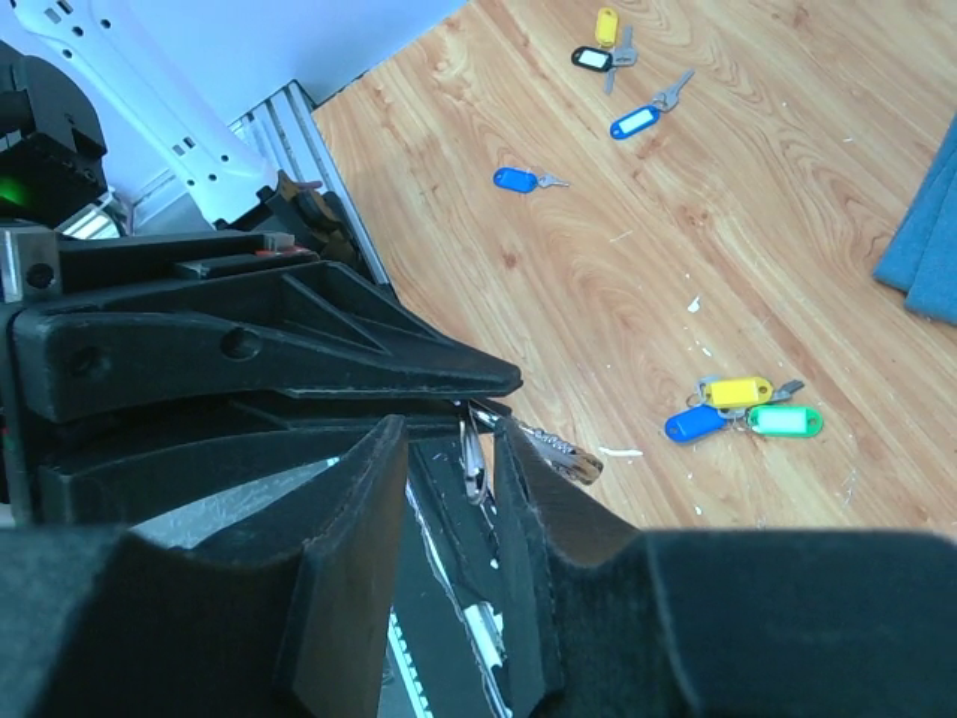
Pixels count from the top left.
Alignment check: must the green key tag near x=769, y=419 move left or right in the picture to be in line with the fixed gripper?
left
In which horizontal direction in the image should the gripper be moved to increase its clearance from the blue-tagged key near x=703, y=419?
left
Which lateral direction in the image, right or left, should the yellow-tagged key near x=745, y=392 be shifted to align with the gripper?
left
